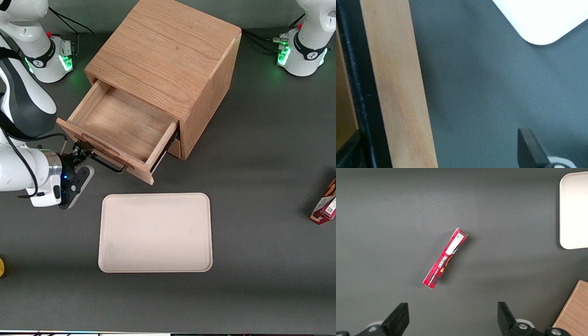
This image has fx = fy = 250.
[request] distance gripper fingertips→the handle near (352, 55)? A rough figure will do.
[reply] 0.07 metres
